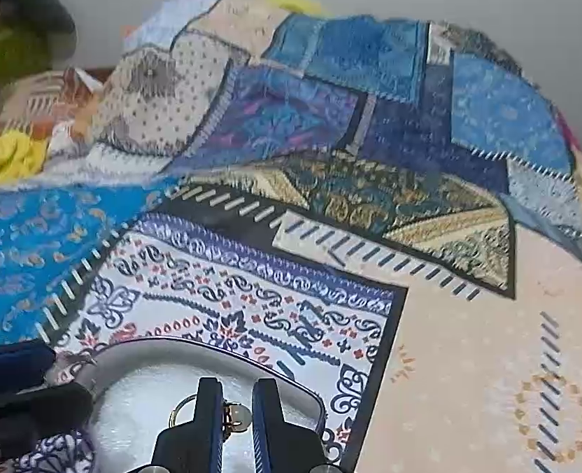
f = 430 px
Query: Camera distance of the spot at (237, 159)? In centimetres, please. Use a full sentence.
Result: The camera is separated from the spot at (237, 159) by 42.5 centimeters.
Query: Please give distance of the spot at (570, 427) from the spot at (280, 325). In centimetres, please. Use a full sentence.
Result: A straight line from the spot at (570, 427) to the spot at (280, 325) would be 17.7 centimeters long.
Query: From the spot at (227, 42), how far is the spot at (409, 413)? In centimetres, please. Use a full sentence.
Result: Measured in 3D, the distance from the spot at (227, 42) to the spot at (409, 413) is 62.1 centimeters.
